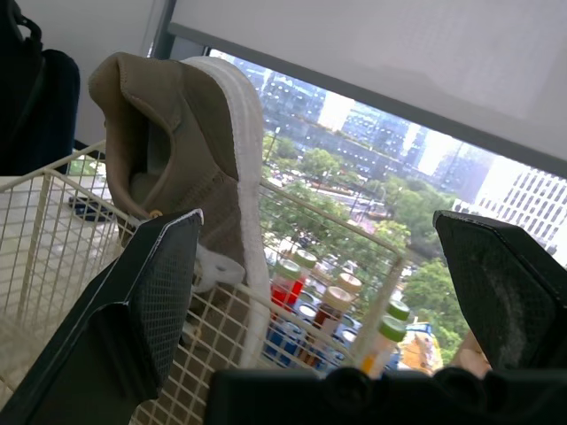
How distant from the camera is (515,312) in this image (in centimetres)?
6.7

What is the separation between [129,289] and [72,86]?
94.6 centimetres

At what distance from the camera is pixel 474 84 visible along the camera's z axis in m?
0.716

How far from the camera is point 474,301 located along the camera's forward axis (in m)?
0.081

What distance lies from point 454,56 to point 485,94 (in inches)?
4.07

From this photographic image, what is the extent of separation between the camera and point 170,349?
7.5cm

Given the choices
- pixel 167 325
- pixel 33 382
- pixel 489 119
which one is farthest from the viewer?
pixel 489 119

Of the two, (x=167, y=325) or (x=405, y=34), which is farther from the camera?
(x=405, y=34)

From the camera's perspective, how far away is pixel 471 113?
2.386 feet

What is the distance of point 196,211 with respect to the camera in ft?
0.338

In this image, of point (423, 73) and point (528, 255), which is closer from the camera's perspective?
point (528, 255)

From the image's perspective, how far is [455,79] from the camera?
2.381 ft

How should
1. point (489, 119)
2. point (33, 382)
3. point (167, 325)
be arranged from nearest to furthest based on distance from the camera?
point (33, 382) < point (167, 325) < point (489, 119)

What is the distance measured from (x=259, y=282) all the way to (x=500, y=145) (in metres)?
0.700

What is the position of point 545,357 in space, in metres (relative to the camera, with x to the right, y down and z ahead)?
(0.048, 0.027, 0.062)

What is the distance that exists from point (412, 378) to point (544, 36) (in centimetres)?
86.2

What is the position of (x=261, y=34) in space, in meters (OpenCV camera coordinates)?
(-0.052, -0.448, 0.861)

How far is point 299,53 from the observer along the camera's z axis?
83.8 cm

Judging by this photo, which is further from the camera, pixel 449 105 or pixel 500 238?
pixel 449 105

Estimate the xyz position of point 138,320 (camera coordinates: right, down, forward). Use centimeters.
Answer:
(-2.6, 2.0, 6.3)

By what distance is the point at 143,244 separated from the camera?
7.3cm

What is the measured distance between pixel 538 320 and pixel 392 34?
2.731 ft

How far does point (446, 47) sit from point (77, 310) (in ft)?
2.785
